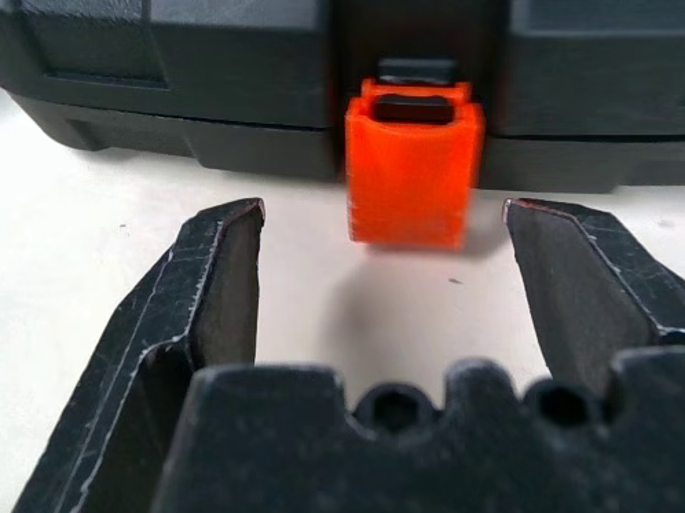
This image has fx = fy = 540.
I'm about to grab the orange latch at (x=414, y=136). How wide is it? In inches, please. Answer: 1.0 inches
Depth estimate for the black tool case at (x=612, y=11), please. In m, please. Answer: 0.095 metres
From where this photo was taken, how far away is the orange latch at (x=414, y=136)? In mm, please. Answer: 103 millimetres
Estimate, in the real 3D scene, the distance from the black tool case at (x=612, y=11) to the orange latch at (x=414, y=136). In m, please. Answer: 0.041 metres
